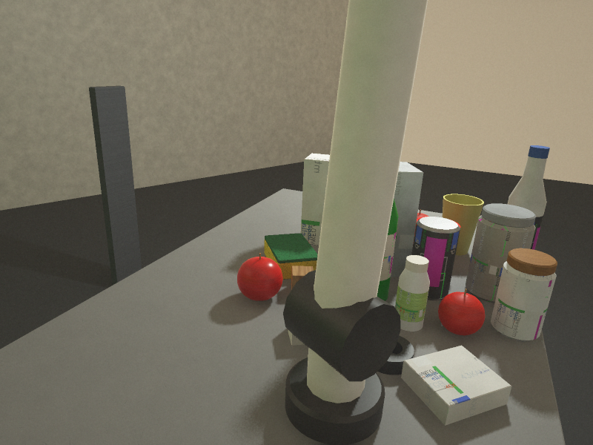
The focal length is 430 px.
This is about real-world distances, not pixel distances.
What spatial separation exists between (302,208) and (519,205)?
0.392m

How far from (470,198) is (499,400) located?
1.607 ft

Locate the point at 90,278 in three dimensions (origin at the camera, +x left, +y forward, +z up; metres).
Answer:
(1.033, 2.156, -0.280)

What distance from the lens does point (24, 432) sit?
1.378 ft

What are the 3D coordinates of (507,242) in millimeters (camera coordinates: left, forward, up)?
(-317, 649, -30)

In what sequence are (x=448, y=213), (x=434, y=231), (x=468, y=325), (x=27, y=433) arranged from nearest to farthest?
(x=27, y=433) < (x=468, y=325) < (x=434, y=231) < (x=448, y=213)

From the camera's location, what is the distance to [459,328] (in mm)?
580

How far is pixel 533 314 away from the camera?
57.4 cm

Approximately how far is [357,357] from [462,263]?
514 millimetres

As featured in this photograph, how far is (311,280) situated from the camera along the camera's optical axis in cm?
43.0

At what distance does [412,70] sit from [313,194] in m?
0.516

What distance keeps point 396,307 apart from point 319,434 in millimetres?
246

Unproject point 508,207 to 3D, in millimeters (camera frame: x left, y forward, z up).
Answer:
(-338, 689, 24)

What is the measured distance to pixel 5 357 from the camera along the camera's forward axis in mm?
522

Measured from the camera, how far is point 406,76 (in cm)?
33.6

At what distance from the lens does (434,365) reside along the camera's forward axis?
1.638 ft

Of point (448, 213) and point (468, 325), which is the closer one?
point (468, 325)

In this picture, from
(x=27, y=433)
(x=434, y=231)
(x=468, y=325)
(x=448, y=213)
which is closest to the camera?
(x=27, y=433)

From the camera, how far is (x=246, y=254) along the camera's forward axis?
2.708 ft

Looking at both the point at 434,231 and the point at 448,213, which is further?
the point at 448,213

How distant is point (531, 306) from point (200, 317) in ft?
1.480

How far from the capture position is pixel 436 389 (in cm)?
46.1
